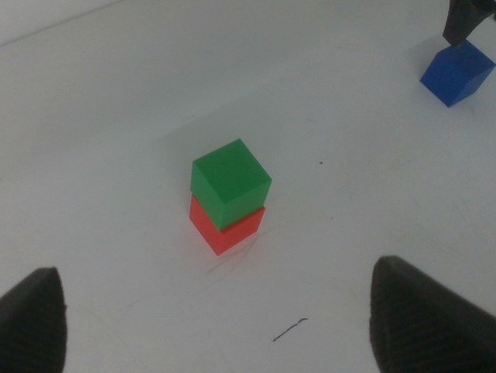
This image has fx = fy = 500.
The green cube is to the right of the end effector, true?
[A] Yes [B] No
[A]
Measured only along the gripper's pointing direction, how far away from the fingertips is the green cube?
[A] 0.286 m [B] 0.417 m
[A]
